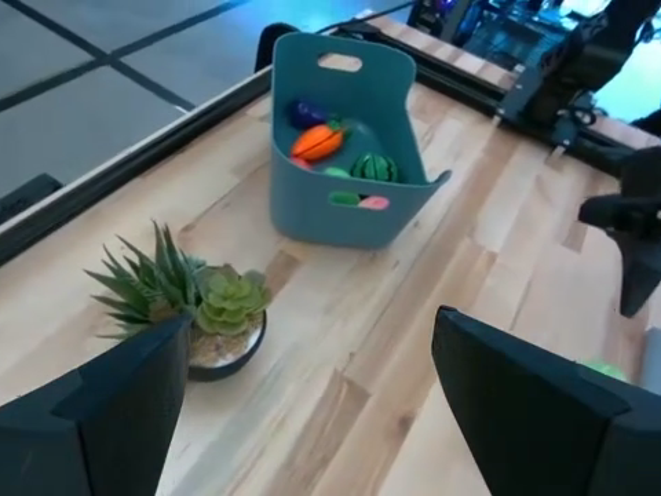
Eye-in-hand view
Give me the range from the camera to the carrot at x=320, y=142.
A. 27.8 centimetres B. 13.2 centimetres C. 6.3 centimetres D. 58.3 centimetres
D
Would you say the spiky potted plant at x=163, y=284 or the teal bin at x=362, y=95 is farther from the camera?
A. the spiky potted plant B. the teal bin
B
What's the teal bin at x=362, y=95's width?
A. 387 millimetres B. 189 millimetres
B
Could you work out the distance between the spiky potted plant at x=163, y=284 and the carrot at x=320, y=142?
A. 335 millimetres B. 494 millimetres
A
